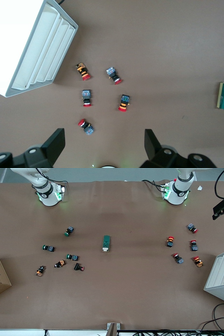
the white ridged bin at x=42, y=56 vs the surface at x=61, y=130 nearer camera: surface at x=61, y=130
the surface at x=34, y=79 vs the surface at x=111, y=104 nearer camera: surface at x=34, y=79
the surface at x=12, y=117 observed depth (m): 0.67
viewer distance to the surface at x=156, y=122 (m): 0.67
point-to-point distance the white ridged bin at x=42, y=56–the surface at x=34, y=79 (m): 0.11
